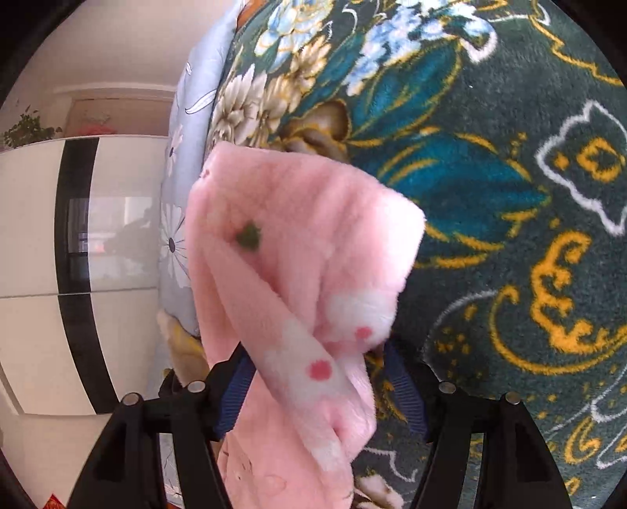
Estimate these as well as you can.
In terms of distance to the camera, between pixel x=364, y=168 and pixel x=478, y=236 the larger belongs to pixel x=364, y=168.
In terms of distance to the camera, between pixel x=426, y=186 and pixel x=130, y=178 the larger belongs to pixel x=130, y=178.
In terms of distance to the camera, between pixel x=426, y=338 and pixel x=494, y=369 the larger belongs to pixel x=426, y=338.
From where the picture was taken, pixel x=147, y=269 is about 129.9 cm away.
From pixel x=364, y=168 to pixel x=147, y=269 it is 162.2 cm.
